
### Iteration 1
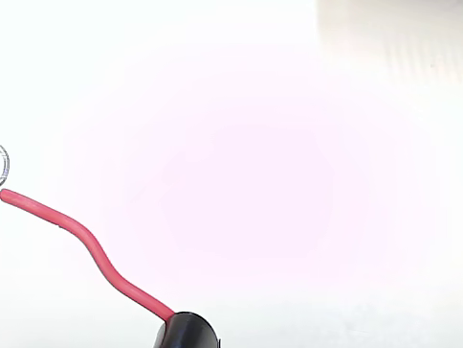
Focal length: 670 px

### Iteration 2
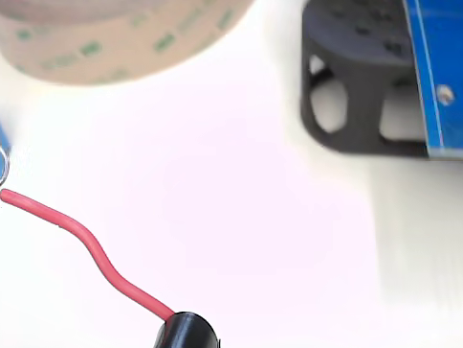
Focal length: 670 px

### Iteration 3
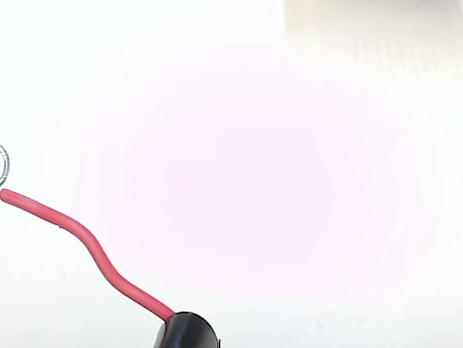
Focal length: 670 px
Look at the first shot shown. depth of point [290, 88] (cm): 27.5
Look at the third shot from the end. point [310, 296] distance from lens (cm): 23.3
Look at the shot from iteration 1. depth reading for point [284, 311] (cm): 23.1
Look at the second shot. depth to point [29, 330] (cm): 31.1
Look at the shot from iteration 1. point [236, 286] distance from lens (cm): 23.5
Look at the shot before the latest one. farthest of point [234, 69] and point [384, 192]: point [234, 69]
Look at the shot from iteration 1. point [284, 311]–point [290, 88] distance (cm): 9.6
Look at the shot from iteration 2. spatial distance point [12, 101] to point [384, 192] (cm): 23.6
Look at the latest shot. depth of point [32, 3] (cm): 30.1
